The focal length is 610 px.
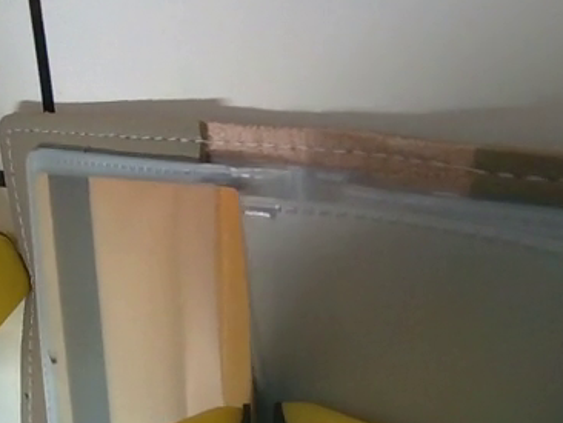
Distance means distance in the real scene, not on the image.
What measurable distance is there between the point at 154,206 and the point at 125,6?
0.115 feet

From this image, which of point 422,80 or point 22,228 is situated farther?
point 22,228

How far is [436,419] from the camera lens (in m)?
0.08

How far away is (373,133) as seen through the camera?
0.08 m

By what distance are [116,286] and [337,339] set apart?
1.84 inches

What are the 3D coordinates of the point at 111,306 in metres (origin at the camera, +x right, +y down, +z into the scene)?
(-0.033, 0.019, 0.117)

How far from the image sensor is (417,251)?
8.1 cm

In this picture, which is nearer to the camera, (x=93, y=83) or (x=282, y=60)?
(x=282, y=60)

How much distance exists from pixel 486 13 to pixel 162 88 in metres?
0.05

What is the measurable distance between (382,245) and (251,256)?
22mm

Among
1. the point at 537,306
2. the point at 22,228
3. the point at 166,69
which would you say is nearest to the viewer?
the point at 537,306

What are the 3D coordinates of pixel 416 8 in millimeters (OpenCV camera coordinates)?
(17, -25, 77)

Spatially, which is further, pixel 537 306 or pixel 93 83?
pixel 93 83

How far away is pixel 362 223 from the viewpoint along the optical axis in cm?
8.5

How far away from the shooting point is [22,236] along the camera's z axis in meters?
0.14

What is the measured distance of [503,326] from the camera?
0.252ft

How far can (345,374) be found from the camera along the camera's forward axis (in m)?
0.09

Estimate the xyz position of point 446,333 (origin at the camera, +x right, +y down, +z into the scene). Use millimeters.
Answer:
(22, 16, 81)

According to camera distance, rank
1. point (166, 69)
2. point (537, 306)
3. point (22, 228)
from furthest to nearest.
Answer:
1. point (22, 228)
2. point (166, 69)
3. point (537, 306)

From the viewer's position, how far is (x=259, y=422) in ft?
0.33

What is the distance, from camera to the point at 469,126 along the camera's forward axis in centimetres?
7.6

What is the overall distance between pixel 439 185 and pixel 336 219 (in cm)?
1.6
